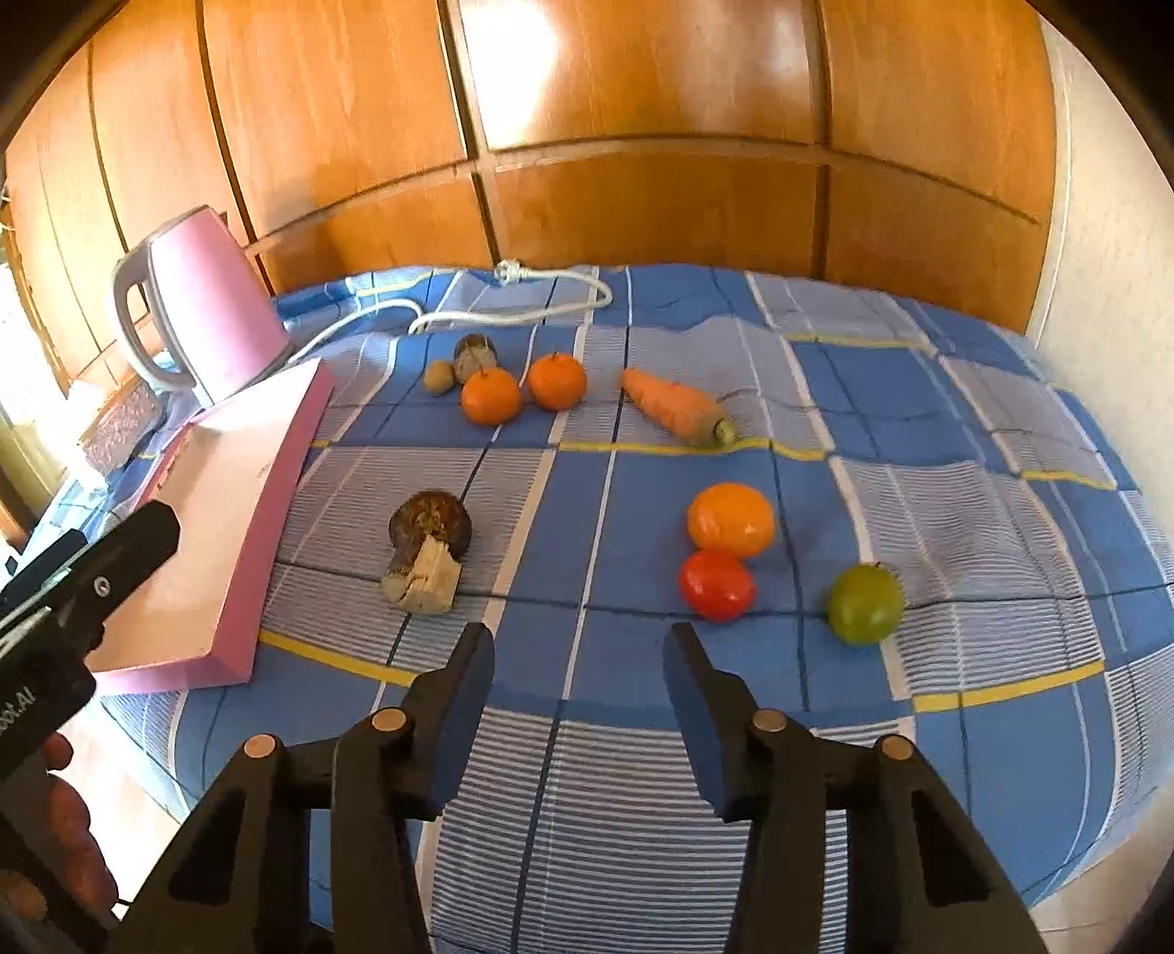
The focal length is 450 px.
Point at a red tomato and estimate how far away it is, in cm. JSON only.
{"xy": [719, 588], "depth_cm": 16.7}
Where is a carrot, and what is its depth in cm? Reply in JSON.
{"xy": [687, 412], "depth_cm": 24.2}
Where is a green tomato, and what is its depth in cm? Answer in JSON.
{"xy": [866, 604], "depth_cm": 14.4}
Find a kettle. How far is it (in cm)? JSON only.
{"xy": [213, 312], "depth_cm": 33.3}
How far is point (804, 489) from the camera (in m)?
0.218
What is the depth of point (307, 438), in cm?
29.5
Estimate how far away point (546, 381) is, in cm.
27.9
